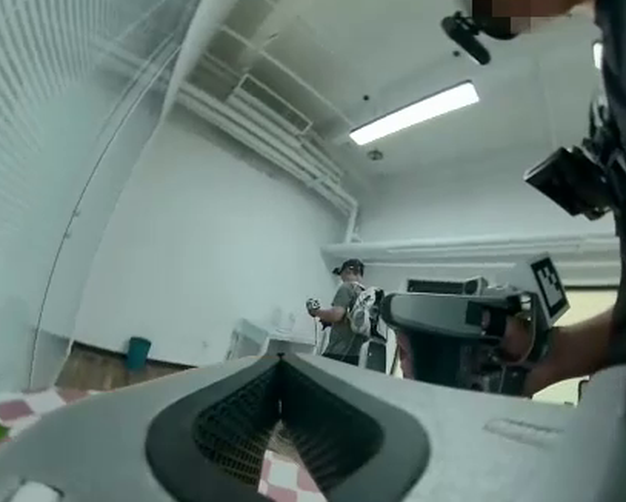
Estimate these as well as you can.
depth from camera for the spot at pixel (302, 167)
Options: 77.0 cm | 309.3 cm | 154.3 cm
309.3 cm
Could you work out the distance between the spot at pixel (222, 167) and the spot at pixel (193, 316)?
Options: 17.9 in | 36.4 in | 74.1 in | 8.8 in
74.1 in
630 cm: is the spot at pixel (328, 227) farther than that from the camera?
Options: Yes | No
No
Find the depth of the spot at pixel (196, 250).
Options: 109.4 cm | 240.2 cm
240.2 cm
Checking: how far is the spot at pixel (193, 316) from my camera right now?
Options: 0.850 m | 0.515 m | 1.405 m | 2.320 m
2.320 m
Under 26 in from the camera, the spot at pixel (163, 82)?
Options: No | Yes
No
